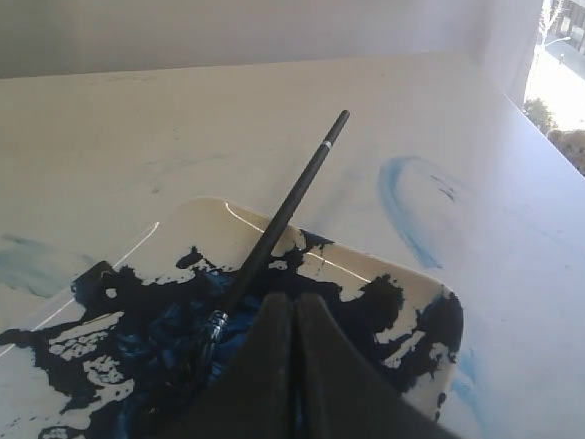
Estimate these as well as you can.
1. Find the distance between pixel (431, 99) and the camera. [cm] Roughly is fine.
58 centimetres.
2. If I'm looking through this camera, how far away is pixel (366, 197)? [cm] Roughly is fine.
43 centimetres.
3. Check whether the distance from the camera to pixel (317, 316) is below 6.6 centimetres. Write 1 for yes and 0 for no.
0
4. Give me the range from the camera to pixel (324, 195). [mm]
436 millimetres.
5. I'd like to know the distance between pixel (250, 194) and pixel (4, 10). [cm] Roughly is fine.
53 centimetres.
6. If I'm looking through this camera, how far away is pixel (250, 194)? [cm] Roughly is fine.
44 centimetres.
